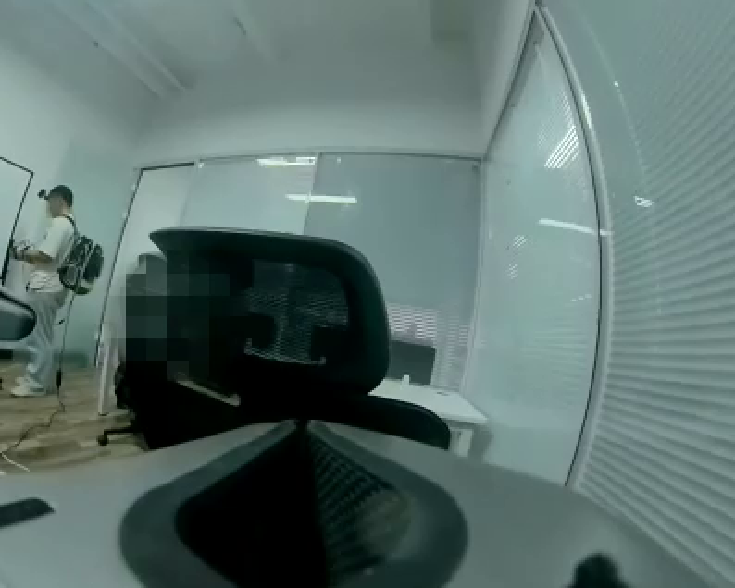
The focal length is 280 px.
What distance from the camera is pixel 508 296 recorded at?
136.0 centimetres

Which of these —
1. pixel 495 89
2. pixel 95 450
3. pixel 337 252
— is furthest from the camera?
pixel 495 89

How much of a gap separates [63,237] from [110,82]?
2.330m

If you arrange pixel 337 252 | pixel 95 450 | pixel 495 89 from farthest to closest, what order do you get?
pixel 495 89 → pixel 95 450 → pixel 337 252

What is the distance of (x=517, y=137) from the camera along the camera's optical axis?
4.408 ft

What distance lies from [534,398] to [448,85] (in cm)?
247.9

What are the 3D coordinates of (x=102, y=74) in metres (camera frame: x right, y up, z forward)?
(-2.831, 2.557, 1.731)

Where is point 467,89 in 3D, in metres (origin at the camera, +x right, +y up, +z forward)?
(0.944, 1.733, 2.119)

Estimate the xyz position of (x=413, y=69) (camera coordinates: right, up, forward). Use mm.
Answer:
(523, 2043, 2203)

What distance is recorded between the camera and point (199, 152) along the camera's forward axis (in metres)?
2.296

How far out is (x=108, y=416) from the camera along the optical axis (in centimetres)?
144.2

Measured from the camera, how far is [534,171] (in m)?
1.155

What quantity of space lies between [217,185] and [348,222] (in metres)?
1.329

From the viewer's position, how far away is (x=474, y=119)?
206.8cm

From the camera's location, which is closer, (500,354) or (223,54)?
(500,354)

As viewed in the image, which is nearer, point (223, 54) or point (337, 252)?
point (337, 252)

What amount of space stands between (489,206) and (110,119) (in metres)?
3.939

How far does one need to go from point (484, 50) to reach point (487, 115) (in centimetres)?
64.1

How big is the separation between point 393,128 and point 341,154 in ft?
1.572

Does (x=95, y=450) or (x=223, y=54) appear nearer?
(x=95, y=450)

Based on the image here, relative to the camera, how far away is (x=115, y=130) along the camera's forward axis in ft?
6.850

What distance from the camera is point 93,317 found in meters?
2.082

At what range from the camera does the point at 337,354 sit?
0.293 m
